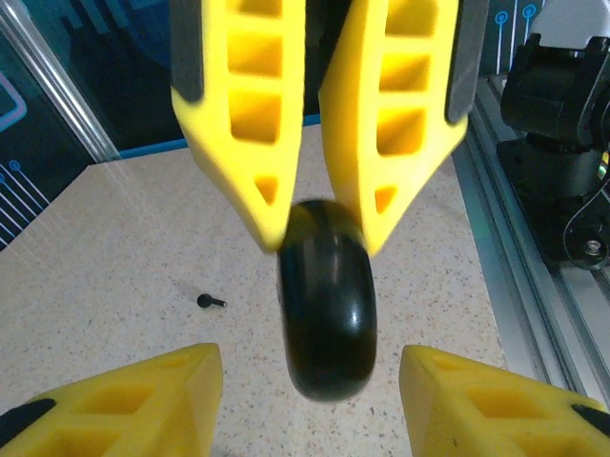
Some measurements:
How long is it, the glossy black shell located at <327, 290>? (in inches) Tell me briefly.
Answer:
1.7 inches.
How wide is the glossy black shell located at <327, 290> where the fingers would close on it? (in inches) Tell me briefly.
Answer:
0.7 inches wide.
